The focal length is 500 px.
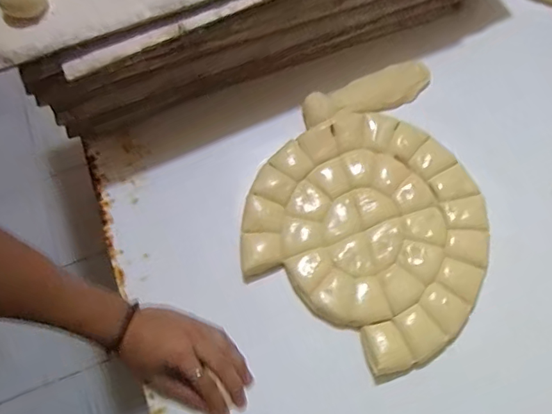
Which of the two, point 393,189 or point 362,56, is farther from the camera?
point 362,56

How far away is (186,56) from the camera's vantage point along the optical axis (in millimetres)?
590

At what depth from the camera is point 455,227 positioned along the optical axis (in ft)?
1.909

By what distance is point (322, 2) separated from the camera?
0.593 m

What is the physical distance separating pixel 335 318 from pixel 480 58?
39.2 centimetres

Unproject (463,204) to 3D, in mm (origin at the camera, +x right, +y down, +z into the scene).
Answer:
(224, -3, 592)

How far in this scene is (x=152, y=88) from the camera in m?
0.622

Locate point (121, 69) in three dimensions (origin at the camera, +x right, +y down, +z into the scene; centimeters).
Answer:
(-18.1, -16.2, 58.4)

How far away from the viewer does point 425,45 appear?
77.8cm

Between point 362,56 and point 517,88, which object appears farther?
point 362,56

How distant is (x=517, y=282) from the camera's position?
70.7 cm

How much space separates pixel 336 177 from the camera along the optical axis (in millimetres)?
614

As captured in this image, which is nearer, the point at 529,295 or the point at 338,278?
the point at 338,278

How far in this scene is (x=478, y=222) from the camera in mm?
581

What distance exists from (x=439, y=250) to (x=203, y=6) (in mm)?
381

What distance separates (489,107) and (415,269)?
266mm

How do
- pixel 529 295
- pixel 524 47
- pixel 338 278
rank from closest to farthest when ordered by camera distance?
pixel 338 278 → pixel 524 47 → pixel 529 295

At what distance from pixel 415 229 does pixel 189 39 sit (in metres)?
0.341

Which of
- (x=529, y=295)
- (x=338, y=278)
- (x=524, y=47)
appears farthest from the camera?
(x=529, y=295)

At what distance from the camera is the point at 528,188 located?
687mm

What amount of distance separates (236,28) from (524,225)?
47.4 cm

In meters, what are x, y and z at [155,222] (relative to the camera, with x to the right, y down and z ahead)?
(-0.179, 0.023, 0.738)

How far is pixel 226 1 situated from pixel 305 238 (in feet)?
0.922
